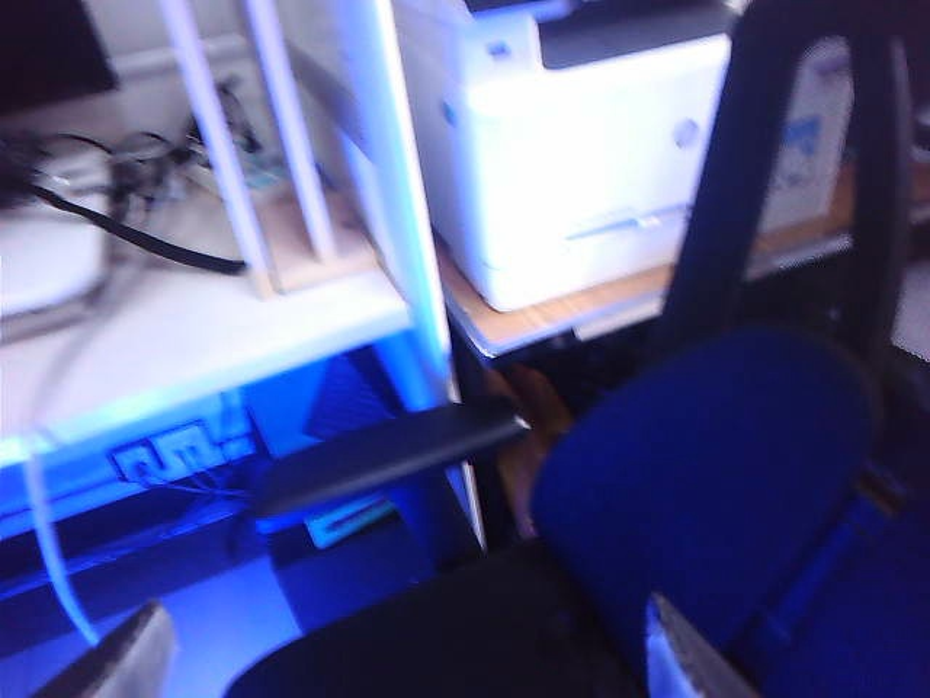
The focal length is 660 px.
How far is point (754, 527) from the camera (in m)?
0.431
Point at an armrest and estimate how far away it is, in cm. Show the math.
Position in the image: (356, 464)
Opposite edges: (253, 502), (514, 407)
Apparent span = √((514 − 253)² + (502 − 407)²) = 278 px
Physical span ≈ 25.4 cm
Distance = focal length × physical span / apparent span = 660 × 25.4 / 278 = 60.3 cm
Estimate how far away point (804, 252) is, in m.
0.726
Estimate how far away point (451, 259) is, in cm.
78.1
